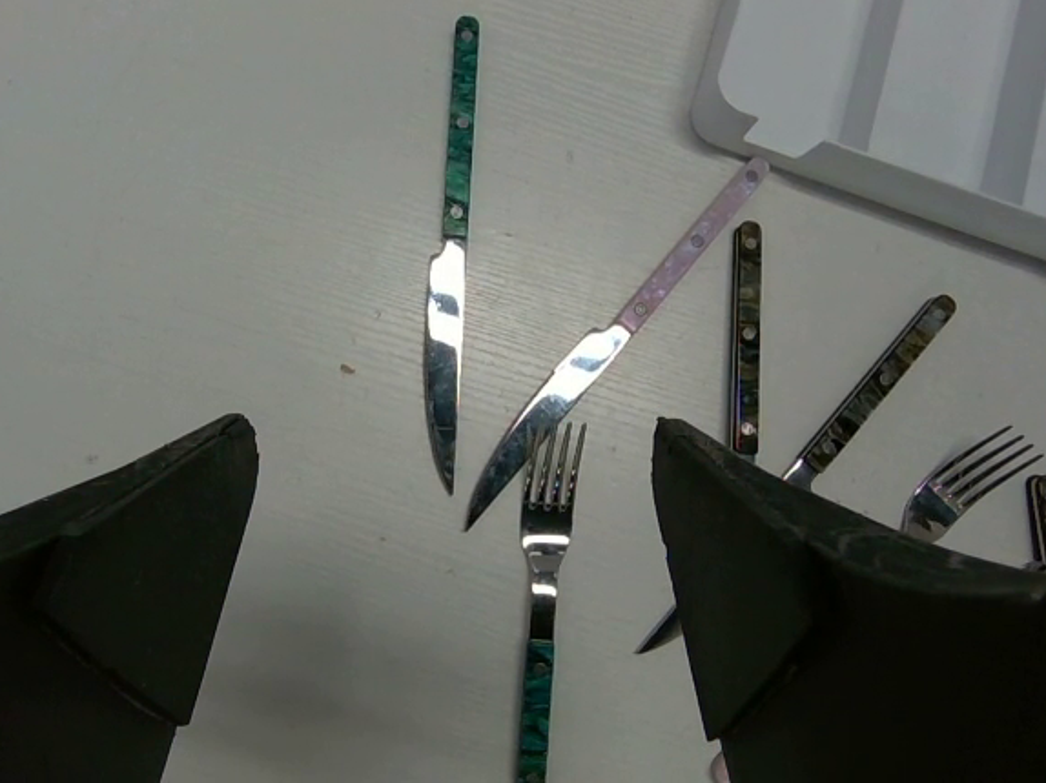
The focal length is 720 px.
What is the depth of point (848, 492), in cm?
34.6
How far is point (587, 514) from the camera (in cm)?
33.5
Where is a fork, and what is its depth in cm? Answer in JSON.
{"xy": [953, 487], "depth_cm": 35.0}
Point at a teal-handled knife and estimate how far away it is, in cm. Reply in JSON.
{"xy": [447, 268], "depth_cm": 34.4}
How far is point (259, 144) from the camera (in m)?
0.35
